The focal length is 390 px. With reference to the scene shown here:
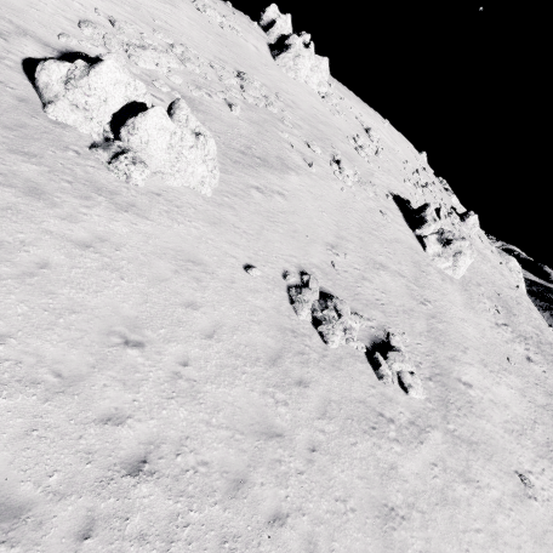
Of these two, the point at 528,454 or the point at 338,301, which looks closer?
the point at 338,301

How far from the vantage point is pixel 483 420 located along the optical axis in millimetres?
17737

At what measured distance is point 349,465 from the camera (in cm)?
1088

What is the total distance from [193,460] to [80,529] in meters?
2.40

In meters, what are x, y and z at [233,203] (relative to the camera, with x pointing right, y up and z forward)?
(-1.87, 3.25, 17.24)

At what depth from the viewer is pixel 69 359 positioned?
836 centimetres

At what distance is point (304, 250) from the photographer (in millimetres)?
18373

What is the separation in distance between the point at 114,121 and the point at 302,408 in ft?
40.9

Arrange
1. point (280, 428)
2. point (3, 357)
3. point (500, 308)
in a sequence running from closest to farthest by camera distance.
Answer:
point (3, 357) → point (280, 428) → point (500, 308)

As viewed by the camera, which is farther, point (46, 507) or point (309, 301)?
point (309, 301)

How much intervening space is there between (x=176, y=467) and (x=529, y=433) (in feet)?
64.2

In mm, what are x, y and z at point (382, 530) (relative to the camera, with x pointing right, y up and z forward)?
(2768, -6590, 9940)

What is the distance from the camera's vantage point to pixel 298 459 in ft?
32.8

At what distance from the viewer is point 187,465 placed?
819 cm

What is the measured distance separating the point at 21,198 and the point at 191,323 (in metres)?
5.65

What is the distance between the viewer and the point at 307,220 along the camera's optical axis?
67.8 ft

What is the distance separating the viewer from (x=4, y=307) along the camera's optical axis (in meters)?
8.32

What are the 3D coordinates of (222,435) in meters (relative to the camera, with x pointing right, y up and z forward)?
(-1.26, -3.76, 9.17)

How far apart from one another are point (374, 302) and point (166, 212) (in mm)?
10803

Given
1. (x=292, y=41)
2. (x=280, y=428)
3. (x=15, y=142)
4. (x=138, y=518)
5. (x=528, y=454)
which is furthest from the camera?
(x=292, y=41)

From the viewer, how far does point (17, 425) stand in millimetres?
7003

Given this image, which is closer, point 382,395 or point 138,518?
point 138,518

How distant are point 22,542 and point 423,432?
12584 millimetres
